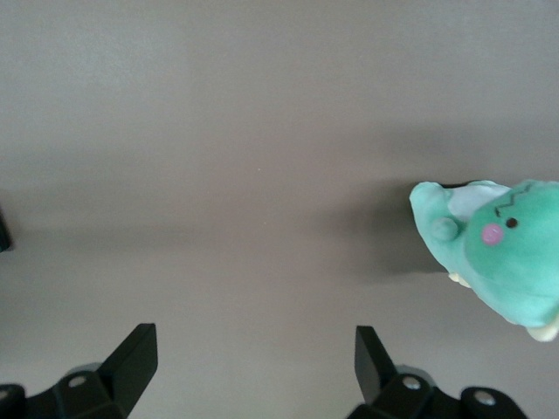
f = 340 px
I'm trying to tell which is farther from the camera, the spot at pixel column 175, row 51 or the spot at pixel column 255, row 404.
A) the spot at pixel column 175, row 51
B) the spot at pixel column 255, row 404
B)
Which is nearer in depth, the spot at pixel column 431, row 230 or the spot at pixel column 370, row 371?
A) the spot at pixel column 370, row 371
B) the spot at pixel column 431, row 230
A)
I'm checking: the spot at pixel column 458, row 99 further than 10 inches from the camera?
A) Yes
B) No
A)
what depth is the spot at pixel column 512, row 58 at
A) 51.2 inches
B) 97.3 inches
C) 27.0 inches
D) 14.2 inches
D)
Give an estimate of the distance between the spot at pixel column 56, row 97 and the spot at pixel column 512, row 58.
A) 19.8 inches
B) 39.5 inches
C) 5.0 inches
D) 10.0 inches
A)
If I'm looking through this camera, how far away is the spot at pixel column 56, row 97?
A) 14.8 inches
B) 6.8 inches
A)
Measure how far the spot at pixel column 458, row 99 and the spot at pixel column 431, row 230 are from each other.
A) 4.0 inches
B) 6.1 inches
B)
